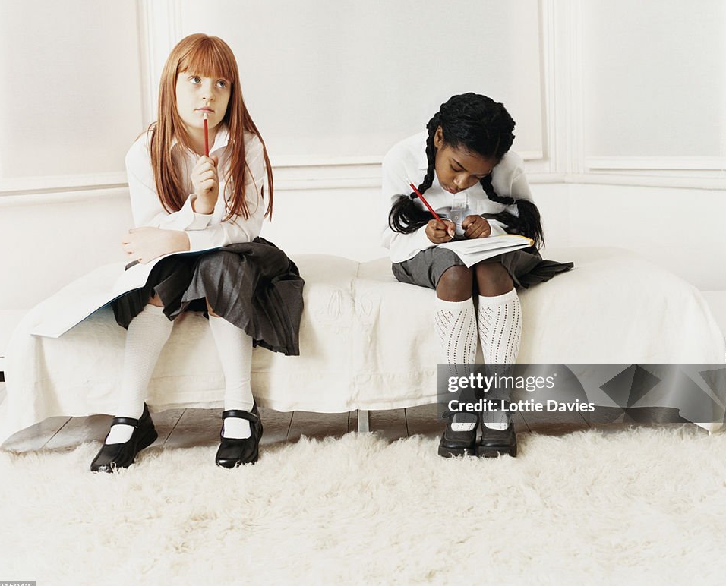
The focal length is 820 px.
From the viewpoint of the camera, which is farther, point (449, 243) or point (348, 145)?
point (348, 145)

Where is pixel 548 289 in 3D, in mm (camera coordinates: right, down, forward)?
(425, -8, 1870)

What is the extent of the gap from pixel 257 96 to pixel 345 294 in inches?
48.3

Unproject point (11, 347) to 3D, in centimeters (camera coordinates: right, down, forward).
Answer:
(-78, 12, 181)

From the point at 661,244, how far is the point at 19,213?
6.82 ft

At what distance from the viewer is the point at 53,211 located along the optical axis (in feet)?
8.69

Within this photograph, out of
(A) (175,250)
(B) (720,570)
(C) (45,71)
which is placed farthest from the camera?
(C) (45,71)

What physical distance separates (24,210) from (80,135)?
1.01ft

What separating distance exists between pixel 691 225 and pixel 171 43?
184 cm

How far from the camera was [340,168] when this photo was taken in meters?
2.86

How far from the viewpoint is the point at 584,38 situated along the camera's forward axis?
9.36 ft

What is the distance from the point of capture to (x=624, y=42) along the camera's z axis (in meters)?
2.72

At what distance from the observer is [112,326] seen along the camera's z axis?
1.83 metres

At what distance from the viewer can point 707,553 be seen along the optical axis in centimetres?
129

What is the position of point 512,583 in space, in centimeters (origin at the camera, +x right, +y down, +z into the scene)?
(22, 44, 123)

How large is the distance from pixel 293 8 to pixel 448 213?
1.21 metres

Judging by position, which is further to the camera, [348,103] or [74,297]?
[348,103]

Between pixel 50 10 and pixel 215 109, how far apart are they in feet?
3.67

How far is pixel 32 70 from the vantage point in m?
2.57

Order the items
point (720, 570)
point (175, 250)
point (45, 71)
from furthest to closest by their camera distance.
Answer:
point (45, 71) → point (175, 250) → point (720, 570)

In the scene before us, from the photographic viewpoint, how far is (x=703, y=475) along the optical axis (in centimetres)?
158

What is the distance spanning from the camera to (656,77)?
2630 millimetres
